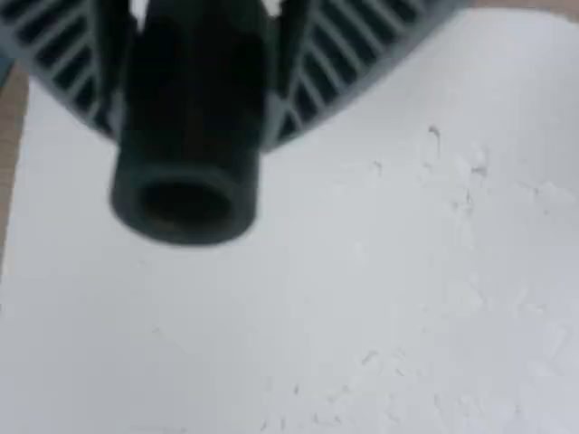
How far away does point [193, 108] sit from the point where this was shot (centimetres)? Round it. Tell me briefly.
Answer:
About 7 cm from the camera.
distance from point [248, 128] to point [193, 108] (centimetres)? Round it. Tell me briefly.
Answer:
Close to 1 cm.
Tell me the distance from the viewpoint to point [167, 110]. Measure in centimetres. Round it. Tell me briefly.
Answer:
The camera is 7 cm from point [167, 110].
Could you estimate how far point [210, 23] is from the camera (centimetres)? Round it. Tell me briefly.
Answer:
I'd estimate 8 cm.
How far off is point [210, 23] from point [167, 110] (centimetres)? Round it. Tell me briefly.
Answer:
Best guess: 2 cm.
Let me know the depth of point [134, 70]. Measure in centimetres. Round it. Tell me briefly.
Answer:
Depth: 8 cm.
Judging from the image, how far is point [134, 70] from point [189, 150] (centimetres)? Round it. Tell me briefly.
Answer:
About 2 cm, straight-line.
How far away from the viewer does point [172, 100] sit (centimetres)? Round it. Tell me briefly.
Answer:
I'd estimate 7 cm.
